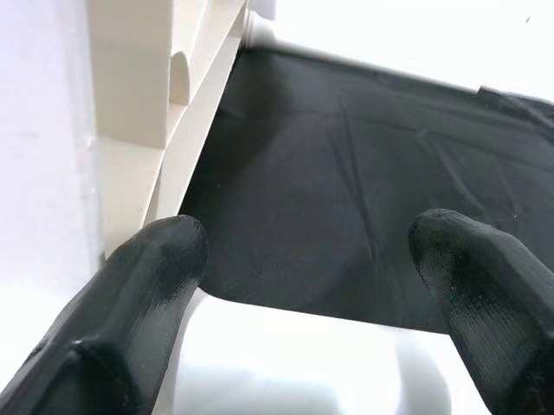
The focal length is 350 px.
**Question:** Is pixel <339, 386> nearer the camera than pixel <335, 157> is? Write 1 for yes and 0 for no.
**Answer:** 1

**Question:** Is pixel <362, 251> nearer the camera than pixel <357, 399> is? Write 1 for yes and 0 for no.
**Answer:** 0

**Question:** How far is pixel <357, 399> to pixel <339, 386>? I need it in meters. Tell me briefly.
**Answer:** It comes to 0.005 m.

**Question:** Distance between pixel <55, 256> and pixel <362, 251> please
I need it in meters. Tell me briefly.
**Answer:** Roughly 0.167 m in a straight line.

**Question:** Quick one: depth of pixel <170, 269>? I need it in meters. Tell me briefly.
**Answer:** About 0.072 m.

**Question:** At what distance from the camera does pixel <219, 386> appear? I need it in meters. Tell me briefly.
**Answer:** Its depth is about 0.086 m.

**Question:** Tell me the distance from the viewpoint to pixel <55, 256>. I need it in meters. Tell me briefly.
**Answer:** Pixel <55, 256> sits about 0.079 m away.

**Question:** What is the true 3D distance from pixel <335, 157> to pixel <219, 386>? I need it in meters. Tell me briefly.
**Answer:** Approximately 0.225 m.

